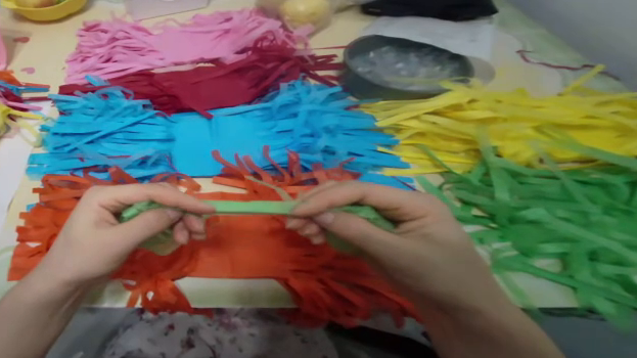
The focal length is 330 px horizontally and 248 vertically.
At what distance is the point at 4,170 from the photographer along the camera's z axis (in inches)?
12.36

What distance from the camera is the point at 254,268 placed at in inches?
14.86

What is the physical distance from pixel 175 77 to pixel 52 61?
0.283 metres

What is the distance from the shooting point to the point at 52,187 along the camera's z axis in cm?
31.6

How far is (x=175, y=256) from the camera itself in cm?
33.7

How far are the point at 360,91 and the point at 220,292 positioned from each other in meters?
0.417

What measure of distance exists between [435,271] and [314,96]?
0.311 meters

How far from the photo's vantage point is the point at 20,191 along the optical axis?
1.029 ft

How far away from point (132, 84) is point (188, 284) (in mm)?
382

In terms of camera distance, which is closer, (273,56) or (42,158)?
(42,158)

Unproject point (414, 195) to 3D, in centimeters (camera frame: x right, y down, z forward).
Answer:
(4.9, 1.1, 24.8)

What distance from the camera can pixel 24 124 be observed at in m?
0.349

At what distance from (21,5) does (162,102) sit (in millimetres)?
425

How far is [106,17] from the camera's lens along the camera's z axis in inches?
20.11

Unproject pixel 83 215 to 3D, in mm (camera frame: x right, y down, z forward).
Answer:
(-139, 39, 182)

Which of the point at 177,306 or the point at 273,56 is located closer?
the point at 177,306

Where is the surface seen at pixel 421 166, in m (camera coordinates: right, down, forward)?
(0.118, -0.026, 0.545)

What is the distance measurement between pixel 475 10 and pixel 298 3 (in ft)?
1.207

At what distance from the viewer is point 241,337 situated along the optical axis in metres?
0.496

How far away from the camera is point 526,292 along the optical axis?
1.634 feet
